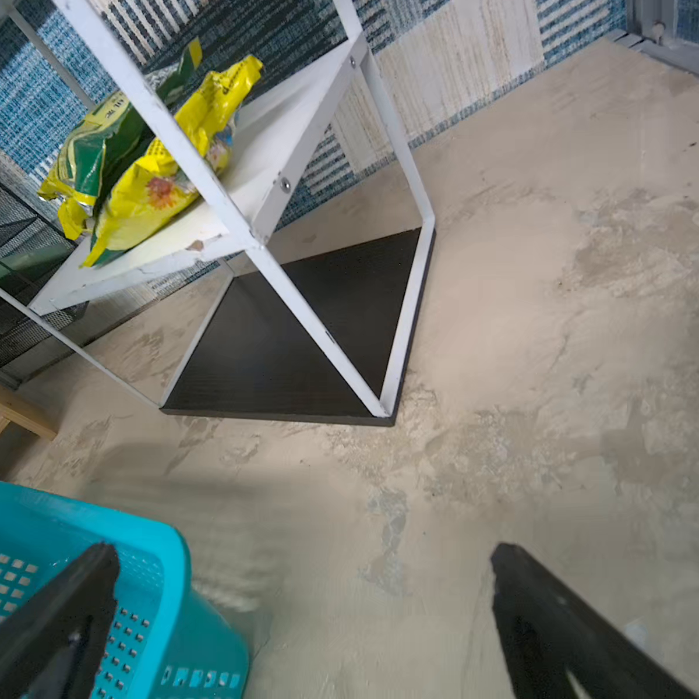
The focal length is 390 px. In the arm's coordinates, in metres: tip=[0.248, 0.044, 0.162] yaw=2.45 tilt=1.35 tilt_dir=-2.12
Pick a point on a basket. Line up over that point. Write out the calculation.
Basket: at (9, 535)
Spot straight below the gripper: (477, 690)
Error right in the picture: about -0.343 m
Error up in the picture: about 0.110 m
Picture right, in the arm's axes = (cos(yaw), sin(yaw)) = (cos(2.45), sin(2.45)) = (-0.770, 0.638)
Picture up, in the arm's axes = (-sin(yaw), cos(yaw)) = (-0.638, -0.770)
Move = error right * picture right + error up * picture up = -0.343 * (-0.770, 0.638) + 0.110 * (-0.638, -0.770) = (0.194, -0.304) m
New position = tip + move = (0.248, 0.044) + (0.194, -0.304) = (0.442, -0.260) m
Distance to move = sqrt(0.194^2 + (-0.304)^2) = 0.361 m
Lined up before moving (within 0.02 m)? 0.361 >= 0.02, so no
